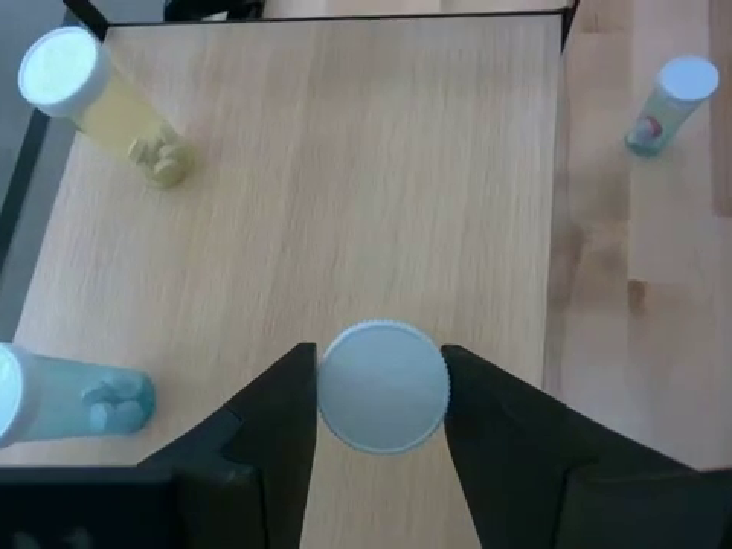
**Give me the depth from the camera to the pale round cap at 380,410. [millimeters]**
99 millimeters

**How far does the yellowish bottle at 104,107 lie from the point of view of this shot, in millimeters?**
147 millimeters

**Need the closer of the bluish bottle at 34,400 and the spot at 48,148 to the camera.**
the bluish bottle at 34,400

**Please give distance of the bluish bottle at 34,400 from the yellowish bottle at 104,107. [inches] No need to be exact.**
3 inches

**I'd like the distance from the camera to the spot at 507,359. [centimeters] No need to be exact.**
16 centimeters

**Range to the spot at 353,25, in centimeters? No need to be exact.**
20 centimeters

